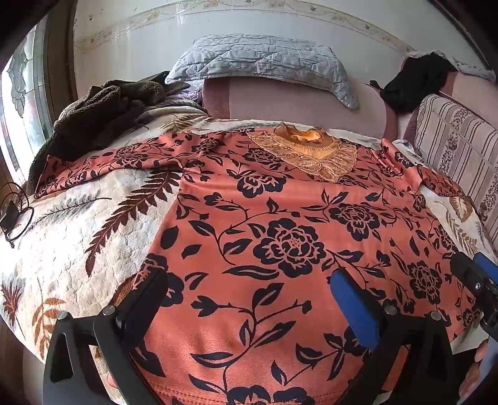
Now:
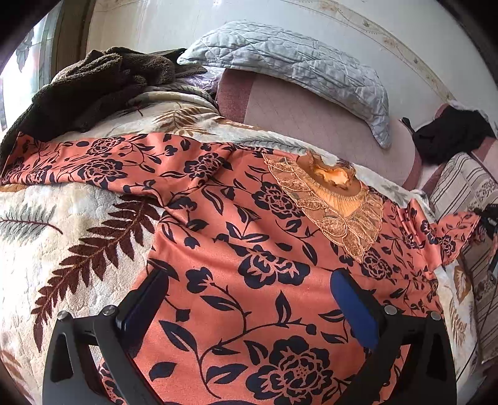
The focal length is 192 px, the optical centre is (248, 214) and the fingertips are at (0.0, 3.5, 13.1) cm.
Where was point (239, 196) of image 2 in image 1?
[233, 157]
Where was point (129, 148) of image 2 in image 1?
[148, 147]
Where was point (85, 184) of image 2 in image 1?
[123, 168]
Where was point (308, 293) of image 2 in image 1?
[289, 195]
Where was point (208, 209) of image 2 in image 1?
[213, 164]
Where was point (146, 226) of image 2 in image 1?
[173, 183]
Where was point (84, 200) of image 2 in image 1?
[125, 177]
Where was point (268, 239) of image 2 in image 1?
[255, 172]
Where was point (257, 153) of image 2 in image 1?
[242, 133]
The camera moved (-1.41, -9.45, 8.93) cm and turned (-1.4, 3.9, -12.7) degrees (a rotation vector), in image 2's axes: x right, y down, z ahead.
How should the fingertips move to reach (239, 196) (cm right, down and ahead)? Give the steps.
In image 1: (233, 157)
Lens distortion: small
Corrected for the turn = (233, 157) rotated by (1.4, -3.9, 12.7) degrees = (233, 148)
Parallax in y = 148 - 196 = -48 px
Pixels from centre = 148 - 214 = -66 px
Depth = (focal length · move down - pixels from centre · move ahead) / parallax = (192 · (-9.45) - (-66) · 8.93) / (-48) = (-1814.4 - (-589.38)) / (-48) = -1225.02 / (-48) = 25.5 cm
Right of the camera = (x - centre x) · depth / focal length = (239 - 248) · 25.5 / 192 = -1.2 cm
Down from the camera = (y - centre y) · depth / focal length = (196 - 214) · 25.5 / 192 = -2.4 cm
Offset = (right, down, depth) - fingertips = (-1.2, -2.4, 25.5) - (0.0, 3.5, 13.1) = (-1.2, -5.9, 12.4) cm
Between the fingers? no
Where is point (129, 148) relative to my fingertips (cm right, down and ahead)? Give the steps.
In image 1: (148, 147)
Lens distortion: too large to triangulate
Depth by eye ≈ 24.2 cm
Right of the camera ≈ -18.5 cm
Down from the camera ≈ -10.1 cm
Offset = (right, down, depth) - fingertips = (-18.5, -10.1, 24.2) - (0.0, 3.5, 13.1) = (-18.5, -13.6, 11.1) cm
Between the fingers? no
